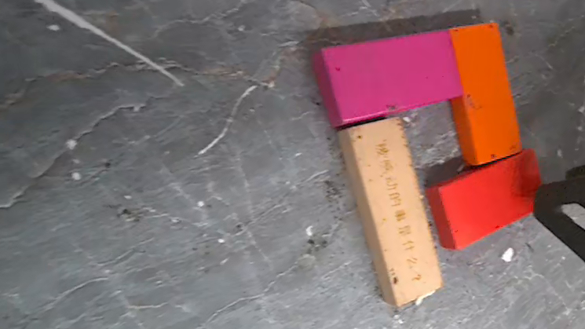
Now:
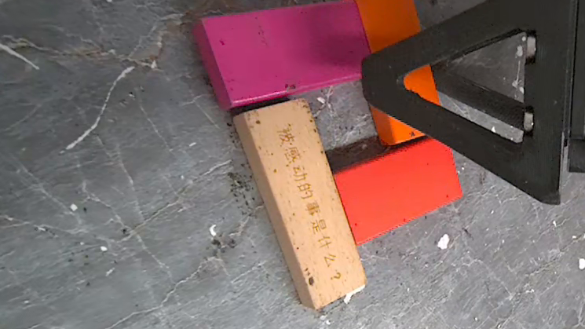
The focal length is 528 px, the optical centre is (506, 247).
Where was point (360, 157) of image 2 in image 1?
[443, 173]
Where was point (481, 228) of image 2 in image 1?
[543, 244]
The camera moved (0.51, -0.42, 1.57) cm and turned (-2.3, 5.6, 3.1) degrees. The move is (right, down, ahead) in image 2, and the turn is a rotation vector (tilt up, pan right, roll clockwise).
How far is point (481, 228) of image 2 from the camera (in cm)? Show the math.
Same point in image 1: (543, 244)
Lens distortion: small
With the camera's turn undone = (543, 244) rotated by (2.3, -5.6, -3.1) degrees = (491, 222)
Parallax in x = 491 − 481 = 10 px
Pixels from centre = 491 − 506 = -15 px
Depth = (focal length × move right − pixels from centre × move ahead) / parallax = (528 × 0.51 − (-15) × 1.57) / 10 = (269.28 − (-23.55)) / 10 = 292.83 / 10 = 29.3 cm
